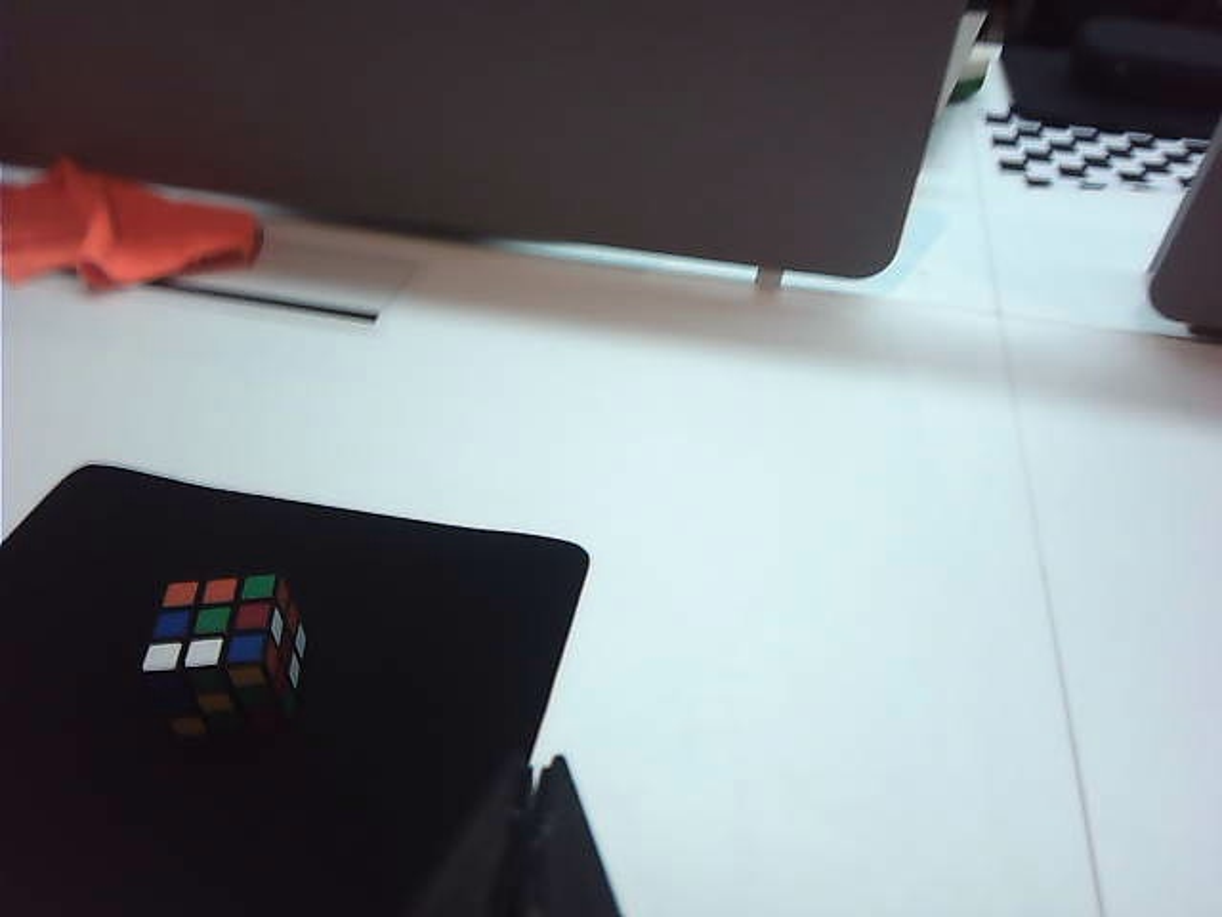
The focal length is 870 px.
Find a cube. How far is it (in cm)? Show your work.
Pixel: (226, 644)
Edges: (141, 665), (304, 646)
Span in pixels = sqrt((304 - 141)^2 + (665 - 646)^2) = 164 px
True span ≈ 8.2 cm
Distance = focal length * true span / span in pixels = 870 * 8.2 / 164 = 43.5 cm
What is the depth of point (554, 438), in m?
0.629
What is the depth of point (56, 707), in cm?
45.9
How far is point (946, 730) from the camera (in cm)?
46.1
